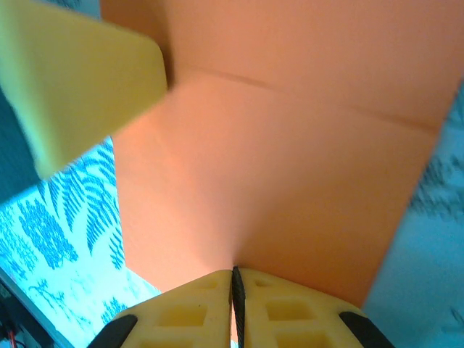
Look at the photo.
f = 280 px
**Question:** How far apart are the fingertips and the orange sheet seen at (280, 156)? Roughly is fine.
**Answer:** Around 5 centimetres to the orange sheet seen at (280, 156).

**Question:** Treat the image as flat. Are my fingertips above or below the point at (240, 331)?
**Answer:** The fingertips appear above the point at (240, 331) in the image.

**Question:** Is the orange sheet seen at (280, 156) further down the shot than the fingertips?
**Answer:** No.

